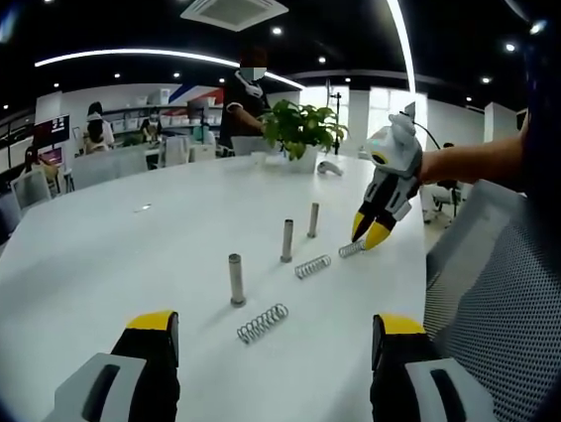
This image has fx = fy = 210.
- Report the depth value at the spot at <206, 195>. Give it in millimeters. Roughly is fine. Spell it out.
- Five hundred fifty-five millimetres
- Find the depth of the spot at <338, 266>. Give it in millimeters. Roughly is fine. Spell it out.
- Two hundred seventy-five millimetres
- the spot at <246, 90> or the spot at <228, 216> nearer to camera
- The spot at <228, 216>
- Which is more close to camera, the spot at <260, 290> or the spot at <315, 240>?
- The spot at <260, 290>
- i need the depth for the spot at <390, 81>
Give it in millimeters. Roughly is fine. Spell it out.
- Three thousand eight hundred forty millimetres
